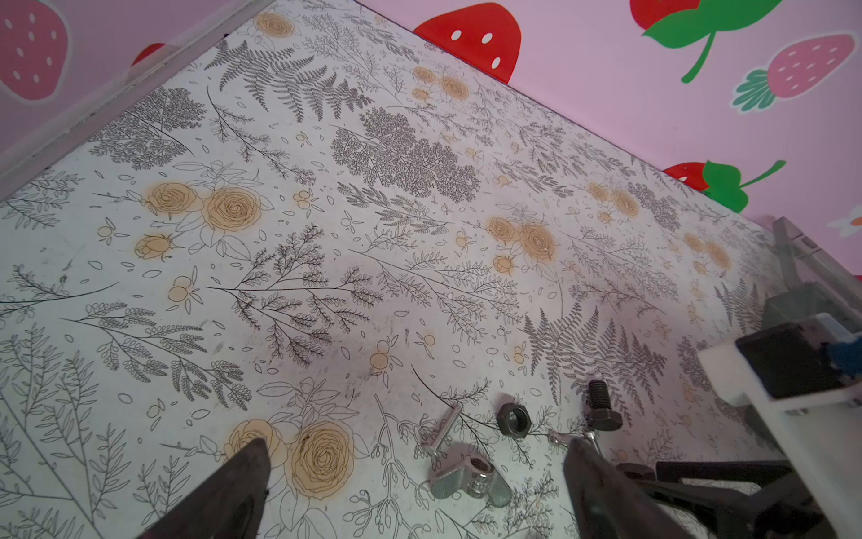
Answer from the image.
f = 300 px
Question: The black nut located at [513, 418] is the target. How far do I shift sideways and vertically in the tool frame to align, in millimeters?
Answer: Right by 68 millimeters, down by 100 millimeters.

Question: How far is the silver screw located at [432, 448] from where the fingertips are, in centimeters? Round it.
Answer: 12 centimeters.

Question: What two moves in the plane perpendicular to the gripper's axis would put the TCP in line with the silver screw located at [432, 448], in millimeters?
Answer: Right by 7 millimeters, down by 95 millimeters.

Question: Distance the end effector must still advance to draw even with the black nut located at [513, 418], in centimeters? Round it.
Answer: 9 centimeters.

